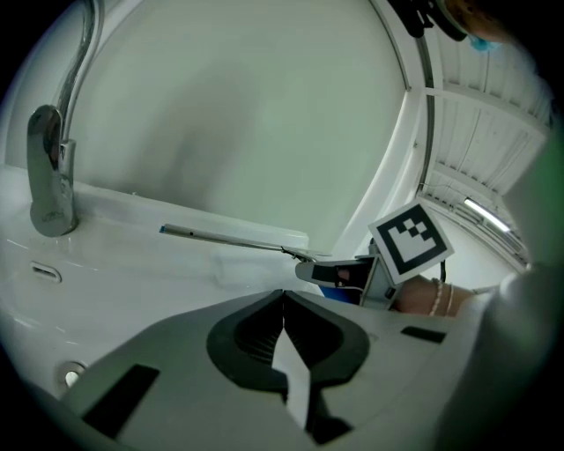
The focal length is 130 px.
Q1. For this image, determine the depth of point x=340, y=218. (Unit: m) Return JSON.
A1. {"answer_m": 0.961}

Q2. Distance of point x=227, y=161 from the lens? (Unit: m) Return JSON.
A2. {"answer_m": 0.370}

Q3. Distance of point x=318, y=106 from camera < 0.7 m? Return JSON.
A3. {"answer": true}

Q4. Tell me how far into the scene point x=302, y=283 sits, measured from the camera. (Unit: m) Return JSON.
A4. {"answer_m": 0.269}

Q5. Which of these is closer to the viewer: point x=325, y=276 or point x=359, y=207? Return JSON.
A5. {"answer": "point x=325, y=276"}

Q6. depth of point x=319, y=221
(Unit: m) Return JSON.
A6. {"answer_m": 0.818}

